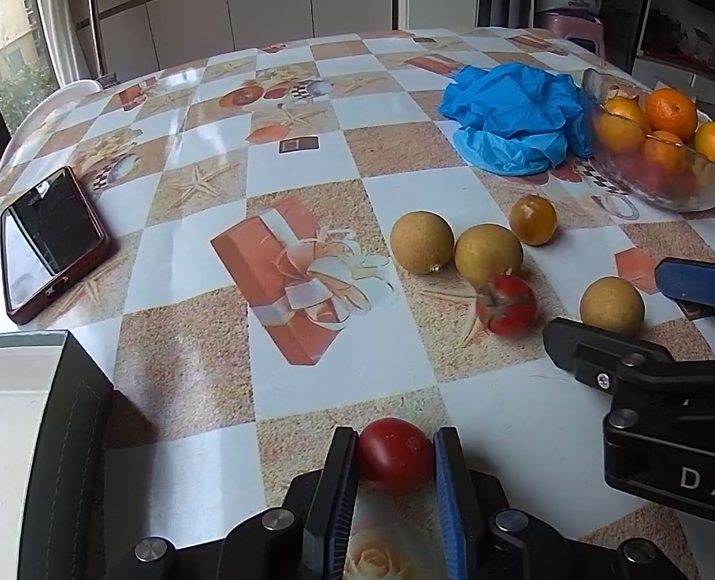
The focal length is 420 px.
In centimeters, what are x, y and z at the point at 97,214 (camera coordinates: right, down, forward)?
(-17.3, -5.4, 23.8)

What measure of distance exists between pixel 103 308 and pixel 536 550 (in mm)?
199

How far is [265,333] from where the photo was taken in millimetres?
160

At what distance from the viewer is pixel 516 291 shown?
0.461ft

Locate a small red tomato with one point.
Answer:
(392,463)

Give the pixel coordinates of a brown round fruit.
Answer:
[611, 304]

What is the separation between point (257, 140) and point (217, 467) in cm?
22.2

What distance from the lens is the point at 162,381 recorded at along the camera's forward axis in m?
0.149

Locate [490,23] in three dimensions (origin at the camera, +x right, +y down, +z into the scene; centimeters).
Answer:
(45.2, -99.2, 126.1)

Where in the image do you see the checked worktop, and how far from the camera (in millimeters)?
(187, 370), 151 millimeters

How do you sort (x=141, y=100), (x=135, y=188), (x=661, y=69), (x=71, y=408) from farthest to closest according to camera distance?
1. (x=661, y=69)
2. (x=141, y=100)
3. (x=135, y=188)
4. (x=71, y=408)

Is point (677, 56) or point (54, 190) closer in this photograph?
point (54, 190)

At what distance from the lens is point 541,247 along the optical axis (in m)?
0.186

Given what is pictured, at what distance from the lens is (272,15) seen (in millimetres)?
1237

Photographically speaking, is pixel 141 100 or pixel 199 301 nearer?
pixel 199 301

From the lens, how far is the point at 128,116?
1.192 ft

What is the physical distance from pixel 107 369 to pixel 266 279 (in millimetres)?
81

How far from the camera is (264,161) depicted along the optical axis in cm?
25.2

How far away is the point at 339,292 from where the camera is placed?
0.564 ft

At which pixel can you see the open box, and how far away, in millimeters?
(71, 412), 112 millimeters

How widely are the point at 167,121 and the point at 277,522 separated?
35.8 centimetres
